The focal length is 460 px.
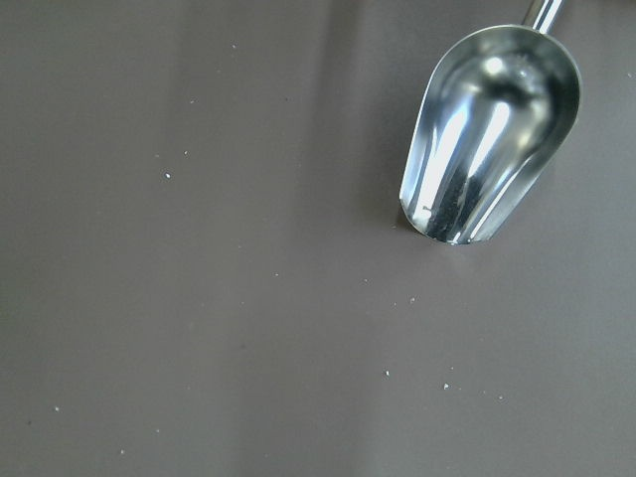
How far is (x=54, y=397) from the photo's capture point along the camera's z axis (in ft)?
1.158

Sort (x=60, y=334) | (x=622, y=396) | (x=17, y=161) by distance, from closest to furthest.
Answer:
(x=622, y=396)
(x=60, y=334)
(x=17, y=161)

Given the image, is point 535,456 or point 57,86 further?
point 57,86

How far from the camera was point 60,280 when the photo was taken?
366mm

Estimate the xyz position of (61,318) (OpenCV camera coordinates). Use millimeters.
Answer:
(-203, 64, 361)

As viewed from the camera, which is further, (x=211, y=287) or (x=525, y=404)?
(x=211, y=287)

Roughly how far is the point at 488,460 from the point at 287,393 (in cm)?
14.3

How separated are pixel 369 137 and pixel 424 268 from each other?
10.7 cm

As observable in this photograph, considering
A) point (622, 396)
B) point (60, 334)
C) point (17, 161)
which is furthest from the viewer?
point (17, 161)

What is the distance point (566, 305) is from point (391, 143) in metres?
0.168

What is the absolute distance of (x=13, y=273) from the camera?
37.2 centimetres

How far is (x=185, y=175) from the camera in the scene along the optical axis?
0.365 meters

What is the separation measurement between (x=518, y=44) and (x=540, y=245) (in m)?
0.136

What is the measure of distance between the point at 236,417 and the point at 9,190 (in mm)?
267

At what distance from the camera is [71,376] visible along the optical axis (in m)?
0.353

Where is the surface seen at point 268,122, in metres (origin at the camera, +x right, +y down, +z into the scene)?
(-0.040, -0.090, 0.362)

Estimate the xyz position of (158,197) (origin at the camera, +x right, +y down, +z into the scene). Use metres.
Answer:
(-0.128, -0.032, 0.365)

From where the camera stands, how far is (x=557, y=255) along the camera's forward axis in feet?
1.050

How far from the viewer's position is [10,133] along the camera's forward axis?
0.391m

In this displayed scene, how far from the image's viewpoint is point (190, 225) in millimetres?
358

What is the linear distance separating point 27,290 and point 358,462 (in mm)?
289

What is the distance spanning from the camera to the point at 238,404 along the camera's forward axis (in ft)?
1.096
